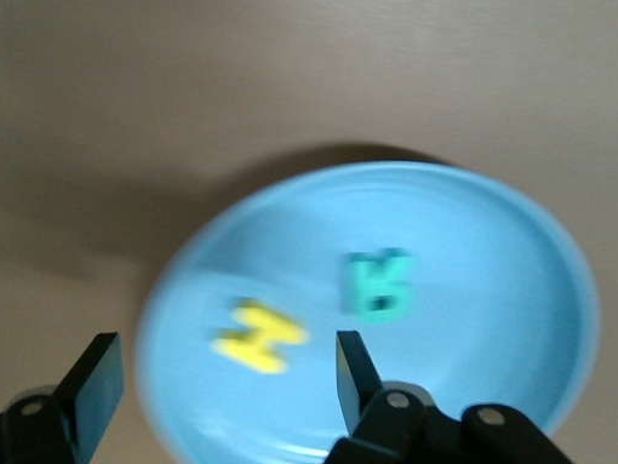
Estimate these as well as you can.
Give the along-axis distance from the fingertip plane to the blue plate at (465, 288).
about 52 millimeters

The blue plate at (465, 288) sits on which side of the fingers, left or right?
right

